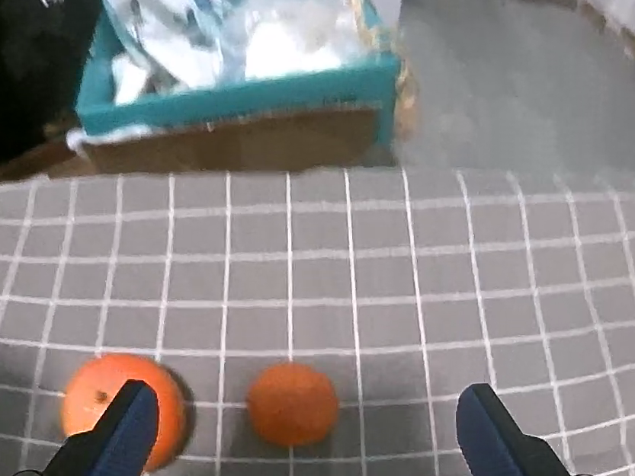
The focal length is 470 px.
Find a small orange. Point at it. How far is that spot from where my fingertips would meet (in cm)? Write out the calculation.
Where the fingertips would meet: at (310, 398), depth ~ 12.9 cm
Small orange: at (290, 400), depth ~ 22.3 cm
Forward = object depth - fingertip depth = 22.3 - 12.9 = 9.4 cm
Right of the fingertips ~ -0.9 cm
Down from the fingertips ~ 2.8 cm
Straight-line distance = sqrt(forward**2 + right**2 + down**2) = sqrt(9.4**2 + (-0.9)**2 + 2.8**2) = 9.8 cm
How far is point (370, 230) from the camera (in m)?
0.31
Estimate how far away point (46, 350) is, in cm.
26.9
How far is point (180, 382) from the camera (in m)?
0.27
